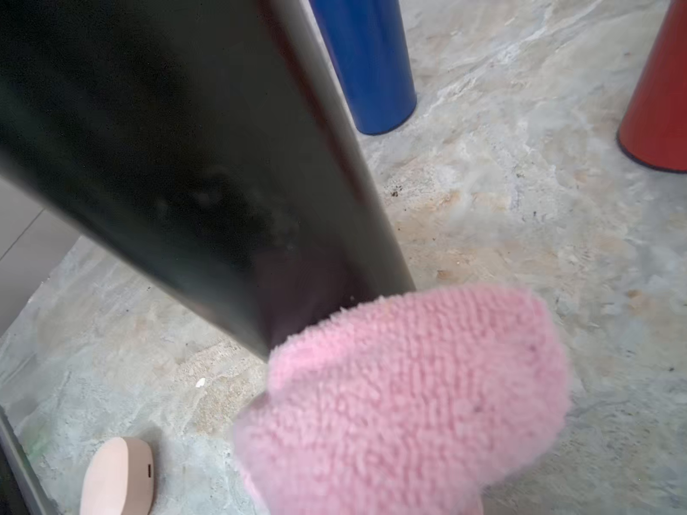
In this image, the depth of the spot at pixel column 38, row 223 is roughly 501 mm.
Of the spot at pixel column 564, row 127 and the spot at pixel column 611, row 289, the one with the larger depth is the spot at pixel column 564, row 127.
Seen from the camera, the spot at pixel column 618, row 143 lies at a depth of 198 mm.
